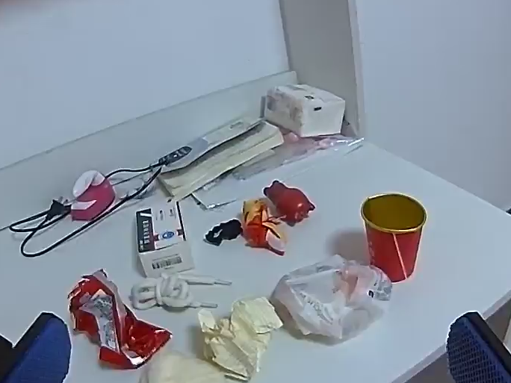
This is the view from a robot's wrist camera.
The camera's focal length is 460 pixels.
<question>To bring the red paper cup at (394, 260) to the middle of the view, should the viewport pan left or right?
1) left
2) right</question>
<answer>2</answer>
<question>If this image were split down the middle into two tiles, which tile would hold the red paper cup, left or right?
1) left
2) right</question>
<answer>2</answer>
